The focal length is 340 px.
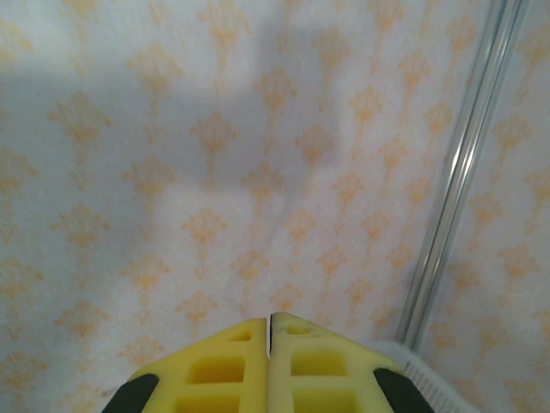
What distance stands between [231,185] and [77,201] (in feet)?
0.59

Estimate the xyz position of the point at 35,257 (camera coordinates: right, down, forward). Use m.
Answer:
(-0.264, 0.056, 0.375)

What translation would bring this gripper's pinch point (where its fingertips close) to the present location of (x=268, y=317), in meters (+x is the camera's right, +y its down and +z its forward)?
(-0.005, 0.139, 0.443)

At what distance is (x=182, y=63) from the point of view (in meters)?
0.37

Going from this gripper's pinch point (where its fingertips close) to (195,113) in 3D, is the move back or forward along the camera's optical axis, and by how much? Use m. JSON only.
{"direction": "forward", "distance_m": 0.301}

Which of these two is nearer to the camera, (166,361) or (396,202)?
(166,361)

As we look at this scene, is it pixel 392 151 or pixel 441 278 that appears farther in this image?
pixel 441 278

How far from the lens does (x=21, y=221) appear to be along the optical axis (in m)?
0.36

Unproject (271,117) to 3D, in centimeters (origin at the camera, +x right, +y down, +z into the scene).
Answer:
(0.1, -11.5, 43.3)

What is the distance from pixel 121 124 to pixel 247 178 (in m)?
0.16

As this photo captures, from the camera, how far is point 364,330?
639 mm

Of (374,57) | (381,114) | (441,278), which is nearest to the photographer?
(374,57)

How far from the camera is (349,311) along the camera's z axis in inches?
23.82

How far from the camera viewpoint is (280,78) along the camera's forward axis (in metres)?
0.42

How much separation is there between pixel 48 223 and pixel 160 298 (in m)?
0.17

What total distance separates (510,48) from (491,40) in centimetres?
3.0

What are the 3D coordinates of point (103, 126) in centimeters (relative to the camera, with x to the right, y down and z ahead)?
(-18.0, -8.6, 36.2)

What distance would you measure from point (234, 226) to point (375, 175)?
236 millimetres

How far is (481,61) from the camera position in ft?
1.71

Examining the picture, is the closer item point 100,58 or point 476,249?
point 100,58

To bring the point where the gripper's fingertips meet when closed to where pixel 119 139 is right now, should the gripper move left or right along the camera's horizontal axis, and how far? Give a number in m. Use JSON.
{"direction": "left", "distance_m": 0.168}

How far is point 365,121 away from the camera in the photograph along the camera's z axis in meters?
0.49

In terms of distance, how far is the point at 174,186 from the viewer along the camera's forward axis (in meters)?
0.41

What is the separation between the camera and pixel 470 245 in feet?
1.86

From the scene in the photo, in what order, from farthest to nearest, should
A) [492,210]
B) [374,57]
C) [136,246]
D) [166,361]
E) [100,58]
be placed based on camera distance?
[492,210] > [374,57] > [136,246] > [100,58] > [166,361]

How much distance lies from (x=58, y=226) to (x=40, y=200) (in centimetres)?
3.4

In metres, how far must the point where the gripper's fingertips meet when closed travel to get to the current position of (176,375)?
0.04
